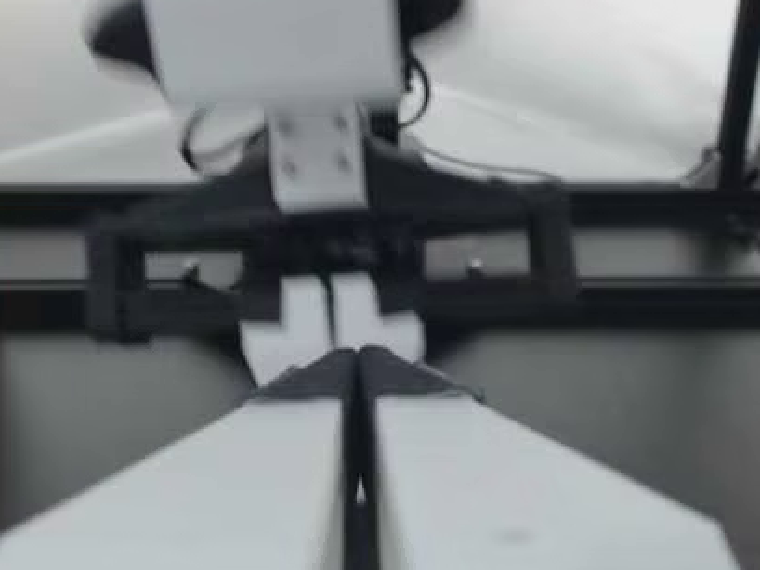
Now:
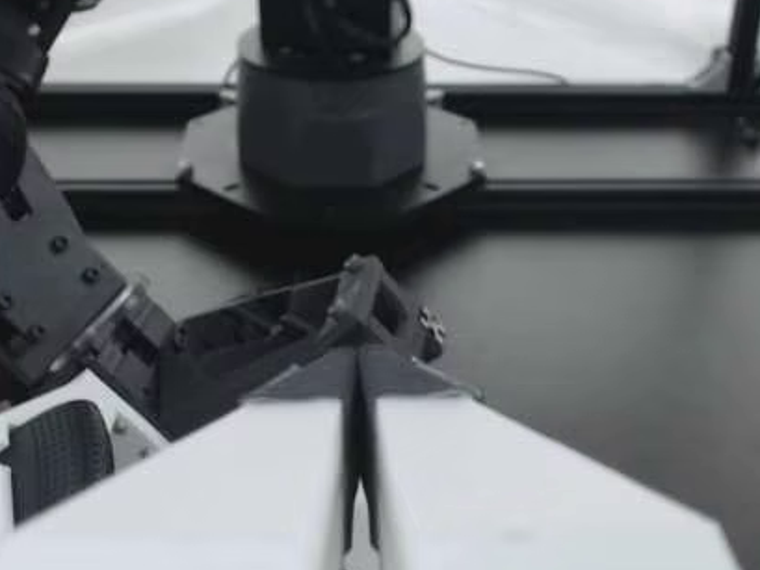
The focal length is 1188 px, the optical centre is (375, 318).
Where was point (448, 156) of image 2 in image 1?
[447, 254]
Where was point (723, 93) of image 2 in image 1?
[714, 191]
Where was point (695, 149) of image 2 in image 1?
[688, 247]
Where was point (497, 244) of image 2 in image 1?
[497, 341]
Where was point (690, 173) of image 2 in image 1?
[683, 271]
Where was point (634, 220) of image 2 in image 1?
[629, 316]
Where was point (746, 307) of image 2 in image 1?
[739, 402]
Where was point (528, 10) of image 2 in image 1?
[524, 111]
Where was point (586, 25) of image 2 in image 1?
[580, 125]
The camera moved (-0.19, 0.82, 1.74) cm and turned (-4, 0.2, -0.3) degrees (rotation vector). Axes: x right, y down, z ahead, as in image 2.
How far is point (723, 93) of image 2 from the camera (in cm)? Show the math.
Same point in image 1: (714, 191)
Lens distortion: small
With the camera's turn undone = (714, 191) rotated by (4, -0.2, 0.3) degrees = (714, 108)
Shift in y = 108 - 93 = 15 px
Pixels from centre = 108 - 318 = -210 px
Depth = (focal length · move down - pixels from centre · move ahead) / shift = (1188 · 0.82 - (-210) · 1.74) / 15 = (974.16 - (-365.4)) / 15 = 1339.56 / 15 = 89.3 cm
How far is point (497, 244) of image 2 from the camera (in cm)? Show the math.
Same point in image 1: (497, 341)
Lens distortion: small
With the camera's turn undone = (497, 341) rotated by (4, -0.2, 0.3) degrees = (493, 259)
Shift in y = 259 - 244 = 15 px
Pixels from centre = 259 - 318 = -59 px
Depth = (focal length · move down - pixels from centre · move ahead) / shift = (1188 · 0.82 - (-59) · 1.74) / 15 = (974.16 - (-102.66)) / 15 = 1076.82 / 15 = 71.8 cm
